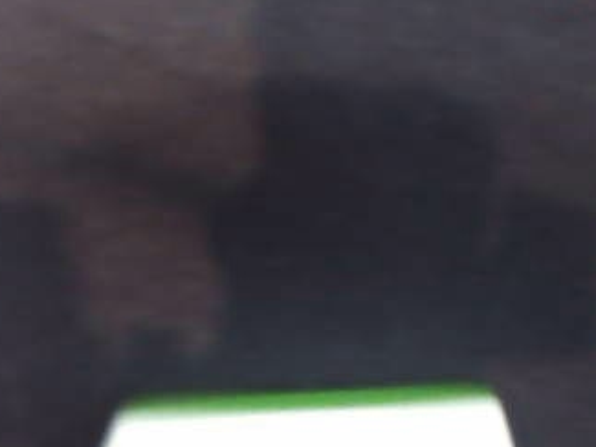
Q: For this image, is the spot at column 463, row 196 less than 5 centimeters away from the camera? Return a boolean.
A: false
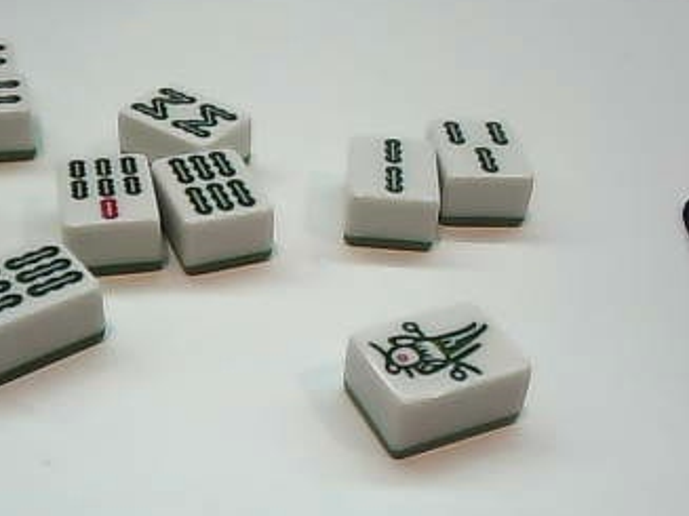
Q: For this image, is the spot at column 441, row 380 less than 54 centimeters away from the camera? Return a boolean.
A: true
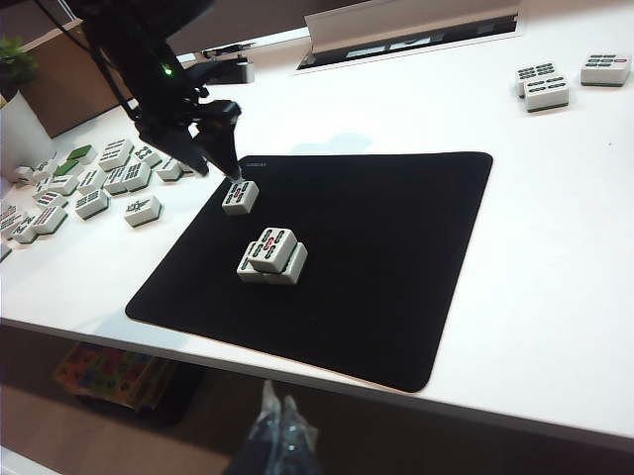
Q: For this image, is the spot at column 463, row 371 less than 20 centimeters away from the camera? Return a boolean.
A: false
